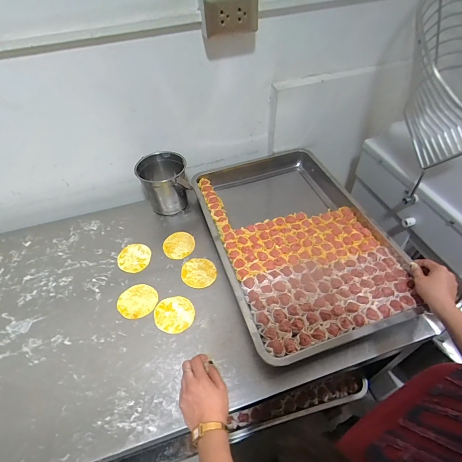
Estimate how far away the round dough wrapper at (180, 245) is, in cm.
75.8
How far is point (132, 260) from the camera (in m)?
0.733
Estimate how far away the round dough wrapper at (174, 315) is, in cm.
62.6
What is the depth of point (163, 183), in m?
0.763
